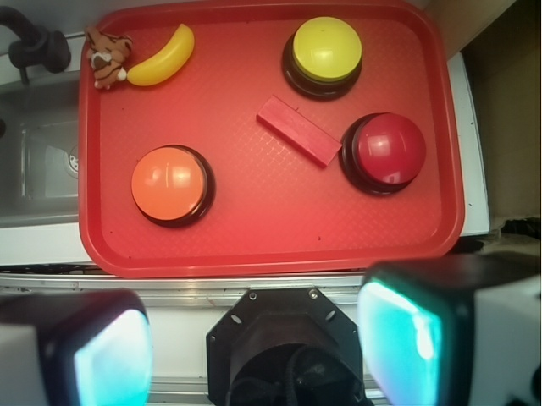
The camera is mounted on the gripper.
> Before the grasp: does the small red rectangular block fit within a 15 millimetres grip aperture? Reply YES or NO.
NO
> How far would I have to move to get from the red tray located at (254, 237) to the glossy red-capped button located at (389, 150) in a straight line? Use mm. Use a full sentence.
From the red tray to the glossy red-capped button it is 162 millimetres.
